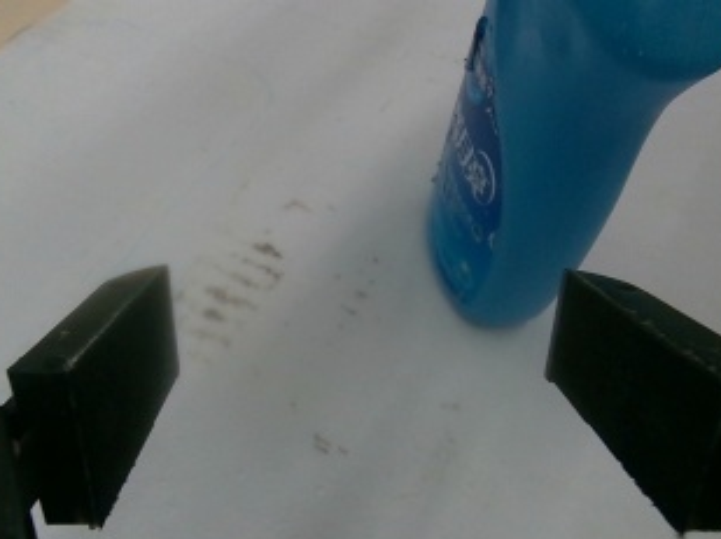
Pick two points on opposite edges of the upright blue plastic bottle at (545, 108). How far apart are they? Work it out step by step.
Real size ≈ 7.1 cm
Edge pixels: (470, 52), (628, 171)
Size in pixels = √((628 - 470)² + (171 - 52)²) = 198 px
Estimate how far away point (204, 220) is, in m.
0.277
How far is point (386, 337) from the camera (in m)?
0.240
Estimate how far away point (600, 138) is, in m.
0.145
